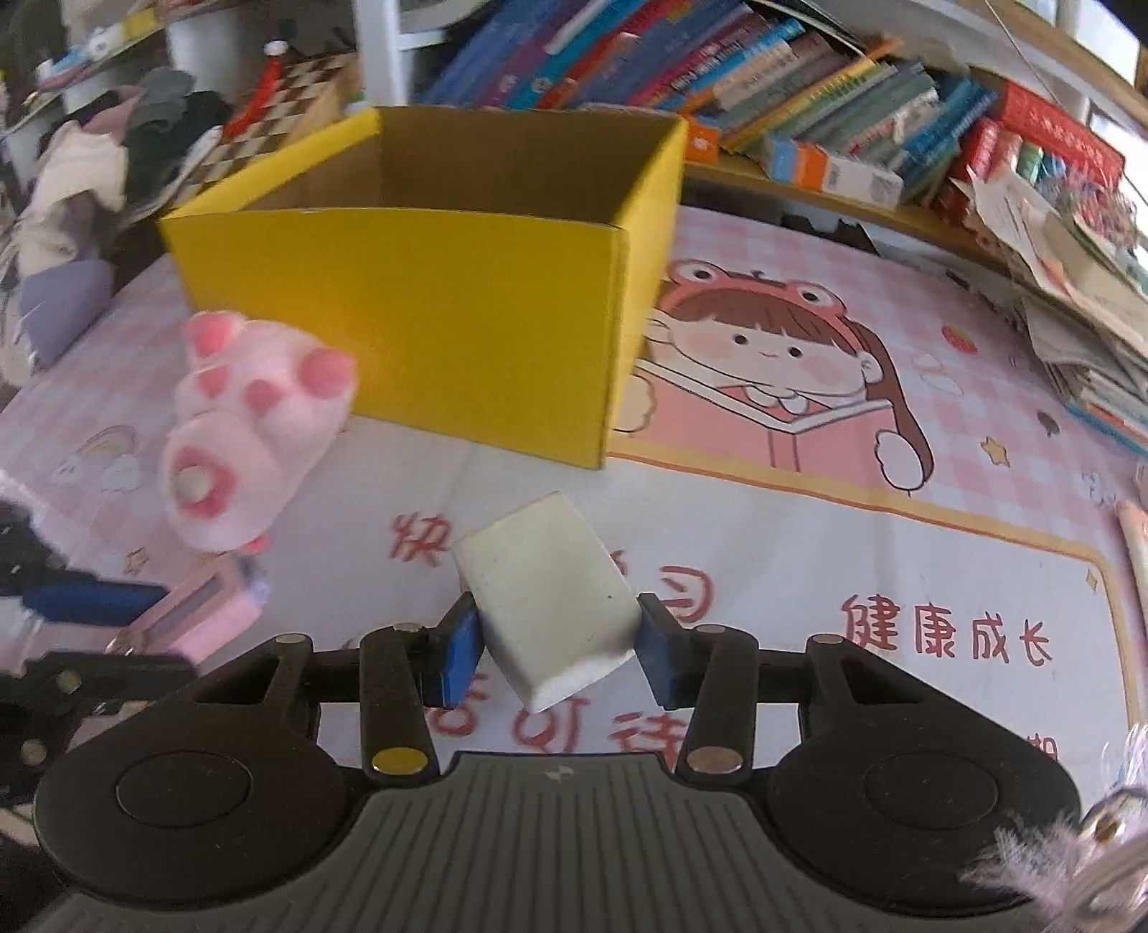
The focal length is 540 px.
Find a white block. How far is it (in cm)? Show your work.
Position in the image: (560, 610)
Edge pixels: (484, 633), (615, 564)
Size in pixels = sqrt((615 - 484)^2 + (633 - 564)^2) = 148 px
Physical size: about 3.9 cm
Depth = focal length * physical size / size in pixels = 540 * 3.9 / 148 = 14.2 cm
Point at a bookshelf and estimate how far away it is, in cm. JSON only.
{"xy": [915, 222], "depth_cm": 42.1}
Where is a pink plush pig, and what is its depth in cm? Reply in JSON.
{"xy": [265, 396], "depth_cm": 19.1}
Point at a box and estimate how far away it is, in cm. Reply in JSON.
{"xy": [484, 257], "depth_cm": 17.6}
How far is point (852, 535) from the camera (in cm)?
22.5
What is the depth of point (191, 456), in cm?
17.8
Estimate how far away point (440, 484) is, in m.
0.243
